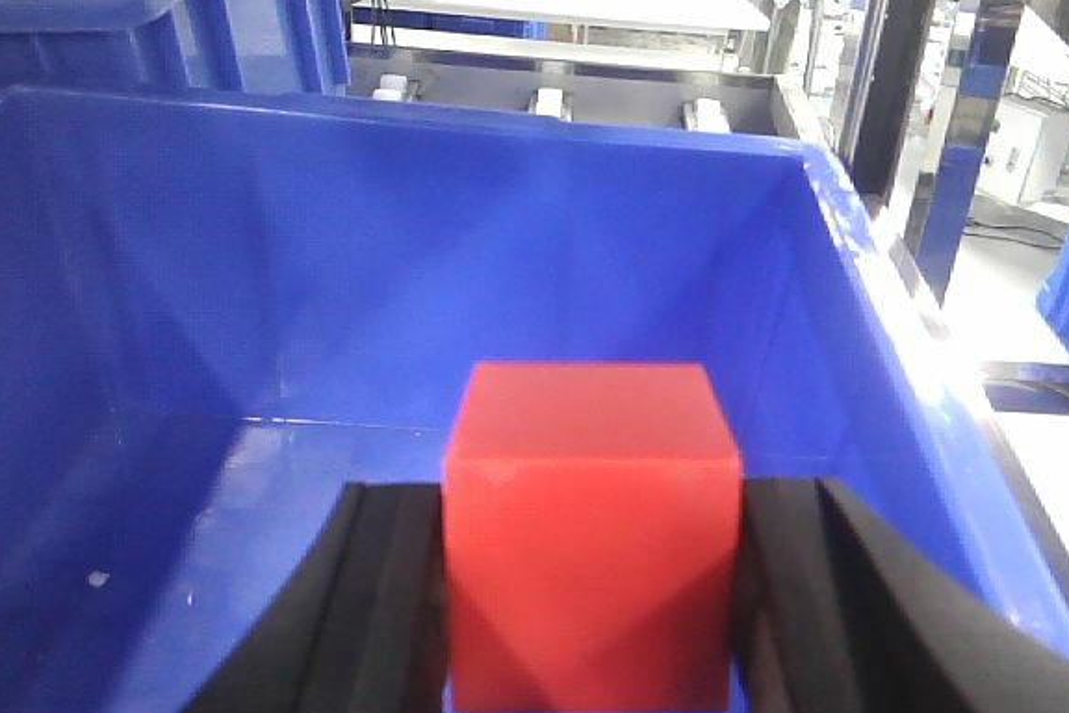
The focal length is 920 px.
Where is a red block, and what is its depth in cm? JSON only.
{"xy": [594, 474], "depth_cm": 10.1}
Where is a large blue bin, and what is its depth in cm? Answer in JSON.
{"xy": [251, 288], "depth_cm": 42.2}
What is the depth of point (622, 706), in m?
0.108
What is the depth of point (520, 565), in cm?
10.4
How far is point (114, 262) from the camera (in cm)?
41.6
